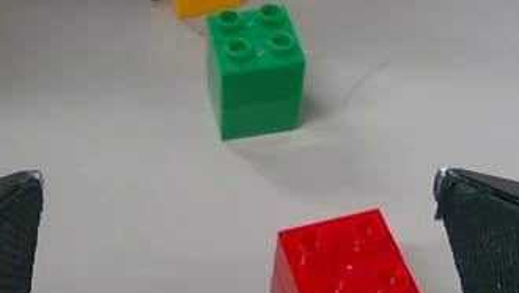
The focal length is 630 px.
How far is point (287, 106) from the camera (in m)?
0.225
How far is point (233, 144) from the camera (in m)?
0.233
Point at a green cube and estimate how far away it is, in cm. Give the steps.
Pixel: (257, 54)
Edges: (248, 11), (265, 132)
Apparent span = √((265 - 248)² + (132 - 11)²) = 122 px
Real span ≈ 4.5 cm
Depth = focal length × real span / apparent span = 630 × 4.5 / 122 = 23.2 cm
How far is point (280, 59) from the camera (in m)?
0.212
